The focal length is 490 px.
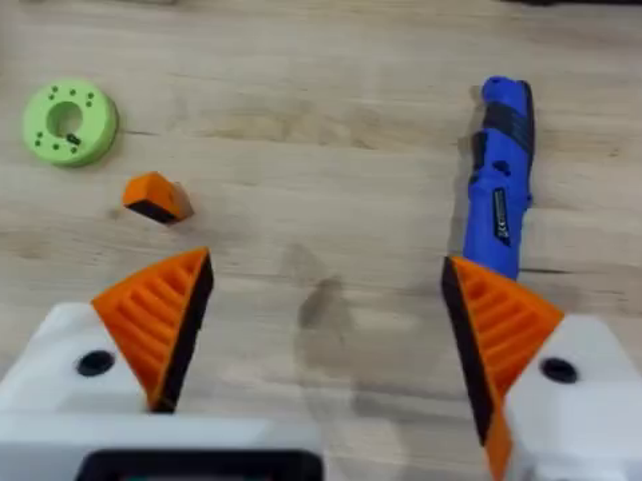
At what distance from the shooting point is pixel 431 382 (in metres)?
0.439

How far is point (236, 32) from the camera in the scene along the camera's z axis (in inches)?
19.68

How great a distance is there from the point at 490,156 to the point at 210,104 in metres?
0.274

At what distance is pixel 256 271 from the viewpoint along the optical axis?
18.20 inches

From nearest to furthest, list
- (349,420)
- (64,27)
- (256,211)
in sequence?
(349,420), (256,211), (64,27)

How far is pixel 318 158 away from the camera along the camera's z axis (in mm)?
475

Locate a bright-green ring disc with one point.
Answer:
[70, 123]

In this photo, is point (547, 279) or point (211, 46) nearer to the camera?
point (547, 279)

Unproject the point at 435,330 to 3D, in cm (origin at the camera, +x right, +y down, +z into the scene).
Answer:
(10.3, 8.2, 44.5)

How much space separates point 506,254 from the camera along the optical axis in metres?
0.409

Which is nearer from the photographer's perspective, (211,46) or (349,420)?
(349,420)

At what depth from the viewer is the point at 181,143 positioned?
1.593 feet

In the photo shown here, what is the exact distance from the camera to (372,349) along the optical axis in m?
0.446

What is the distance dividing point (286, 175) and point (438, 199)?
0.479 ft

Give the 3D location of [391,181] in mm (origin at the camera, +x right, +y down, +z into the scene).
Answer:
(67, -57, 468)

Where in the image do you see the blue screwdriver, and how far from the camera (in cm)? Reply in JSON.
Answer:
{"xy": [498, 174], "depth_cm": 42.3}

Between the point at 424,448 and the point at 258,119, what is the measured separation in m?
0.343

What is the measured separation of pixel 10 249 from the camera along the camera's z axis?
1.574ft

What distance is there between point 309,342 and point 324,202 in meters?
0.132
